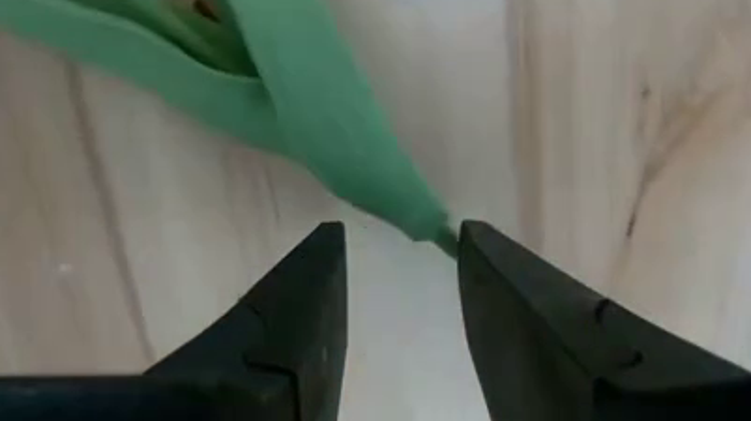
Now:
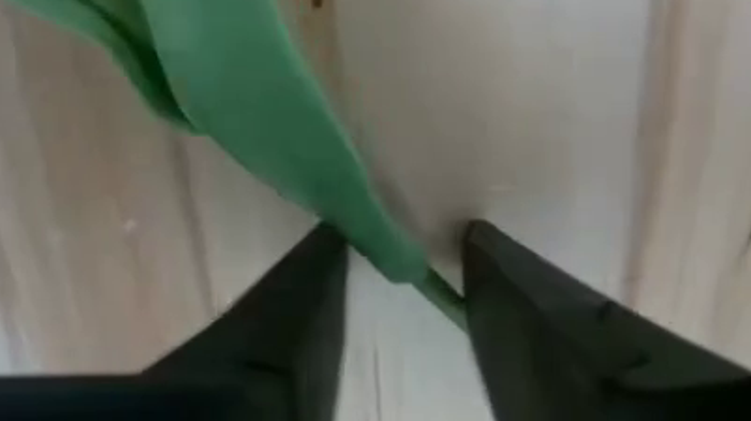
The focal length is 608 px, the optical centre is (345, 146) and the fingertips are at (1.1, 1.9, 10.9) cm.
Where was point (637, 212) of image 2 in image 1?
[528, 219]
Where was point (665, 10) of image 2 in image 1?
[521, 39]
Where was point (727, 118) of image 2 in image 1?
[590, 131]
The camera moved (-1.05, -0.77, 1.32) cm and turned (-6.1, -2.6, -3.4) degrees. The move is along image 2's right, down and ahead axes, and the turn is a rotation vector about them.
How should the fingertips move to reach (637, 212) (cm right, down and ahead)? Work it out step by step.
In image 1: (528, 219)
Lens distortion: small
Corrected for the turn = (528, 219) rotated by (6.1, 2.6, 3.4) degrees = (554, 166)
Parallax in x = 554 - 637 = -83 px
Pixels from centre = 554 - 345 = 209 px
Depth = (focal length * move right - pixels from centre * move ahead) / parallax = (608 * (-1.05) - 209 * 1.32) / (-83) = (-638.4 - 275.88) / (-83) = -914.28 / (-83) = 11.0 cm
Right of the camera = (x - centre x) * depth / focal length = (637 - 345) * 11.0 / 608 = 5.3 cm
Down from the camera = (y - centre y) * depth / focal length = (212 - 146) * 11.0 / 608 = 1.2 cm
Offset = (right, down, depth) - fingertips = (5.3, 1.2, 11.0) - (1.1, 1.9, 10.9) = (4.2, -0.7, 0.1) cm
Between the fingers? maybe
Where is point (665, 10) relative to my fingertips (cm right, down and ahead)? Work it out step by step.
In image 1: (521, 39)
Lens distortion: small
Corrected for the turn = (521, 39) rotated by (6.1, 2.6, 3.4) degrees = (564, -19)
Parallax in x = 564 - 665 = -101 px
Pixels from centre = 564 - 345 = 219 px
Depth = (focal length * move right - pixels from centre * move ahead) / parallax = (608 * (-1.05) - 219 * 1.32) / (-101) = (-638.4 - 289.08) / (-101) = -927.48 / (-101) = 9.2 cm
Right of the camera = (x - centre x) * depth / focal length = (665 - 345) * 9.2 / 608 = 4.8 cm
Down from the camera = (y - centre y) * depth / focal length = (10 - 146) * 9.2 / 608 = -2.1 cm
Offset = (right, down, depth) - fingertips = (4.8, -2.1, 9.2) - (1.1, 1.9, 10.9) = (3.7, -4.0, -1.7) cm
Between the fingers? no
